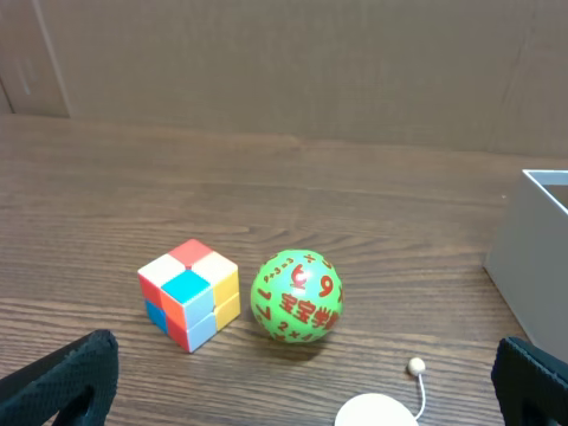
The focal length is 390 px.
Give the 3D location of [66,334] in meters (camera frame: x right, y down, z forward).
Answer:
(-0.157, 0.088, 0.287)

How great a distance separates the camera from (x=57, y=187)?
1.512 feet

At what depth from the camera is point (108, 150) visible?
1.792 feet

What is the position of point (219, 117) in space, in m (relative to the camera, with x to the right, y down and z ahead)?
(-0.098, -0.147, 0.601)

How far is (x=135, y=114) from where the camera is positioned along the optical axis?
2.021 feet

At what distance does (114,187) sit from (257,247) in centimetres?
20.6

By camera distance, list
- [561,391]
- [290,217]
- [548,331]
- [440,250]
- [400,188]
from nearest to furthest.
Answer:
[561,391] < [548,331] < [440,250] < [290,217] < [400,188]

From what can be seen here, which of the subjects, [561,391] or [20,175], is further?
[20,175]

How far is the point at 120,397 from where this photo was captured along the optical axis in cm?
24.6

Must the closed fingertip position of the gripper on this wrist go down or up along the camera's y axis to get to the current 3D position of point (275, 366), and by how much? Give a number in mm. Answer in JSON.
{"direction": "down", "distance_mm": 72}

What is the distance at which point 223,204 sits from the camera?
438 mm

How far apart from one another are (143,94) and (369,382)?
0.525 meters

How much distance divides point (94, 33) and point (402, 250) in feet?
1.681

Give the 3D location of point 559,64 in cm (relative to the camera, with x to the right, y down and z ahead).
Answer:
(37.3, -20.2, 49.3)

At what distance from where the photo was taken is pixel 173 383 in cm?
25.4

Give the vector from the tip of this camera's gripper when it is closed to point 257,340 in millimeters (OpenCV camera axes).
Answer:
(-24, 59, 188)

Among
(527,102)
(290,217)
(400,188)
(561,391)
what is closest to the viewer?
(561,391)

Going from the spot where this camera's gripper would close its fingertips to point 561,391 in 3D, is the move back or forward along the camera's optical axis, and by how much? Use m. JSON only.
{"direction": "back", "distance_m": 0.027}

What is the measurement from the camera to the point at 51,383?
0.243 feet

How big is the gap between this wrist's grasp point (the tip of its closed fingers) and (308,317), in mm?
154

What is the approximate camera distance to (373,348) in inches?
10.90

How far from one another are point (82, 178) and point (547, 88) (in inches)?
24.74

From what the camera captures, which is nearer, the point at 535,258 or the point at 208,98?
the point at 535,258

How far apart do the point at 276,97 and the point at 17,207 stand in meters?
0.350

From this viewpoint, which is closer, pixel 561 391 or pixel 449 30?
pixel 561 391

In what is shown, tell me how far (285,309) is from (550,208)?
200 millimetres

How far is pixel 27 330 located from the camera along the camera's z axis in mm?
290
